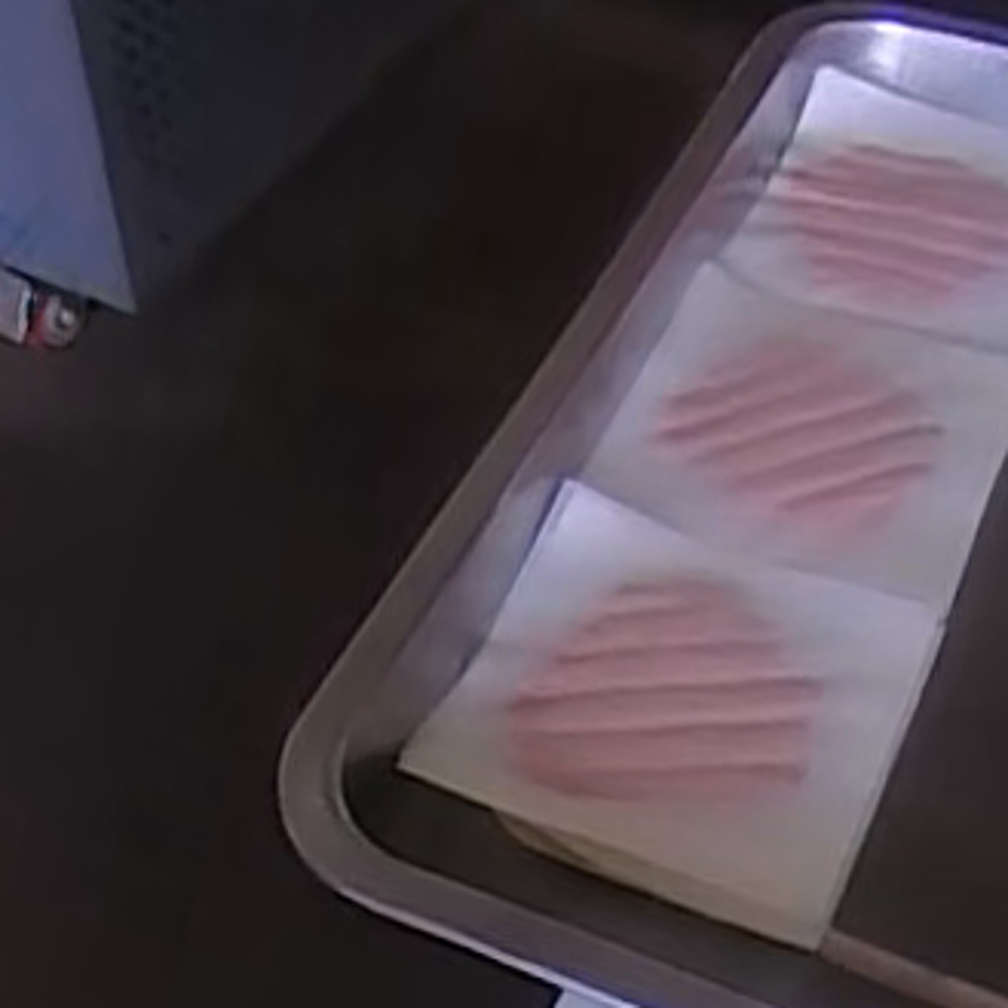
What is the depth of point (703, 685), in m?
0.45
